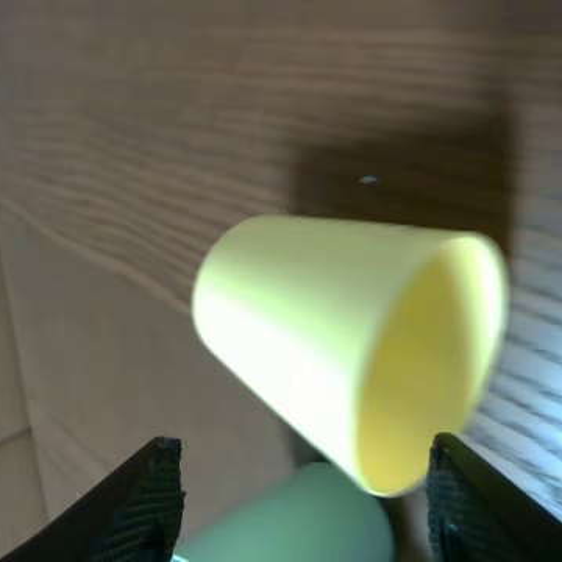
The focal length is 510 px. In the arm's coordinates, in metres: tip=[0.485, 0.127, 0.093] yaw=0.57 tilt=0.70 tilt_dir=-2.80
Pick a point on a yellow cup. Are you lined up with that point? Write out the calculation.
Yellow cup: at (348, 311)
Spot straight below the gripper: (370, 399)
Offset right in the image ≈ -0.012 m
Offset up in the image ≈ 0.017 m
Image right, in the arm's axes = (cos(yaw), sin(yaw)) = (cos(0.57), sin(0.57)) = (0.842, 0.540)
Image up, in the arm's axes = (-sin(yaw), cos(yaw)) = (-0.540, 0.842)
Move = offset right × image right + offset up × image up = -0.012 × (0.842, 0.540) + 0.017 × (-0.540, 0.842) = (-0.019, 0.008) m
Target = tip + move = (0.485, 0.127) + (-0.019, 0.008) = (0.466, 0.135) m
Length of the move = √((-0.019)² + 0.008²) = 0.021 m
Lined up (within 0.02 m)? 0.021 ≥ 0.02, so no
